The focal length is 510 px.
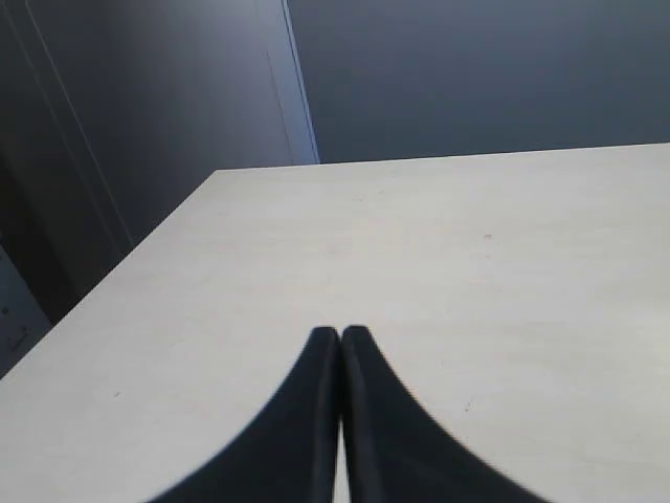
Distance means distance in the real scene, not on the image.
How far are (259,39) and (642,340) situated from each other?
895 millimetres

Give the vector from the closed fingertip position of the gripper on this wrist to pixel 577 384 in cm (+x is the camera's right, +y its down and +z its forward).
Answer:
(16.2, 7.2, 22.8)

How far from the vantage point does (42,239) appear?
136.0 cm

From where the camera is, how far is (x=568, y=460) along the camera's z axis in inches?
11.84

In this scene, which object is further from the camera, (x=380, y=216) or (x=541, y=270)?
(x=380, y=216)

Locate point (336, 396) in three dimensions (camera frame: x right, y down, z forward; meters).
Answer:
(0.001, 0.030, 0.093)

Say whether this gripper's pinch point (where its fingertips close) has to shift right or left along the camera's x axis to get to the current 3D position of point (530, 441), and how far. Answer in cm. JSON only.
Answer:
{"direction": "right", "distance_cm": 11.8}

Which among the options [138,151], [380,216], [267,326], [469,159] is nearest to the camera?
[267,326]

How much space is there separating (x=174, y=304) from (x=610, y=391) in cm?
37.7

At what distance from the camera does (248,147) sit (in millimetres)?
1200

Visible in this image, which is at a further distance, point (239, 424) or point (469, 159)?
point (469, 159)

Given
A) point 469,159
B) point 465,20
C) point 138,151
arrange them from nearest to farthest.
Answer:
point 469,159
point 465,20
point 138,151

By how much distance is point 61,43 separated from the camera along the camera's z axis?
1195mm

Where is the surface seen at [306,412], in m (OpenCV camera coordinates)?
(-0.004, 0.029, 0.080)

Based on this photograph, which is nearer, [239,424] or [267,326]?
[239,424]

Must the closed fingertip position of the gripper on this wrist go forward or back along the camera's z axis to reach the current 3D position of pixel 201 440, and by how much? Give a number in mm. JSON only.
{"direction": "forward", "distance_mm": 235}

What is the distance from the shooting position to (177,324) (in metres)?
0.476

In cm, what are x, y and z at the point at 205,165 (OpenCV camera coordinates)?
(-31.1, -15.4, 126.0)

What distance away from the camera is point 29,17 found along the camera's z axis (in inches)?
46.82

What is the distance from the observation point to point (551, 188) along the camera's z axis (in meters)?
0.598

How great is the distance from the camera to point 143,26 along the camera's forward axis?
3.600 ft

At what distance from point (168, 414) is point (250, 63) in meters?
0.853

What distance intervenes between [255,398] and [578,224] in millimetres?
358

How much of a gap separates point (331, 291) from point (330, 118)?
65.4 centimetres

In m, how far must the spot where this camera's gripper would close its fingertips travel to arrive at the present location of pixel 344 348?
0.018

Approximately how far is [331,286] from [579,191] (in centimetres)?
30.7

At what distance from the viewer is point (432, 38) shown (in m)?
0.941
